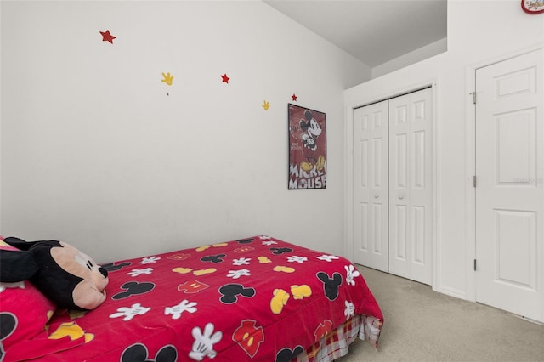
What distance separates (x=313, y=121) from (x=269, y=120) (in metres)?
0.63

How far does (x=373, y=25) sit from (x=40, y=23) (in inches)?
117

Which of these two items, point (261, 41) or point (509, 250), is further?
point (261, 41)

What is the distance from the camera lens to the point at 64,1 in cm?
154

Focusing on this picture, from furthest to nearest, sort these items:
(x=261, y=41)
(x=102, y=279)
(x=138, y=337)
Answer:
(x=261, y=41) → (x=102, y=279) → (x=138, y=337)

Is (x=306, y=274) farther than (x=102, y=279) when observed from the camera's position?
Yes

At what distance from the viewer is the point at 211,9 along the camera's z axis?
2.15 m

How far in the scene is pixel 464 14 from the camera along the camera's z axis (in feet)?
7.27

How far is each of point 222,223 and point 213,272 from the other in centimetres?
83

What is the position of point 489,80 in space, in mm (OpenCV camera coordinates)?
(1810, -839, 2094)

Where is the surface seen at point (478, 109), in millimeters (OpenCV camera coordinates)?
(1767, -613, 2145)

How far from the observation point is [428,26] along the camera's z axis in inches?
112

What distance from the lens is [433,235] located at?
247 centimetres

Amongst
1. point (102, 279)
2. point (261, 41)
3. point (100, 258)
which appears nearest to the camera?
point (102, 279)

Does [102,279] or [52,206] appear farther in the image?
[52,206]

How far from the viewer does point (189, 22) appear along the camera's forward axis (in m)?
2.03

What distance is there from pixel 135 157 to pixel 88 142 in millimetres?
282

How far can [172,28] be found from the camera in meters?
1.94

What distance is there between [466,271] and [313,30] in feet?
9.68

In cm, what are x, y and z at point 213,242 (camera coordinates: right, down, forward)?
(-50, 53, 217)

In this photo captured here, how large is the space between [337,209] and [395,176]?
807 millimetres

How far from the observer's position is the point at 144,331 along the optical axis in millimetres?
853

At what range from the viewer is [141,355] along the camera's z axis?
0.80 m
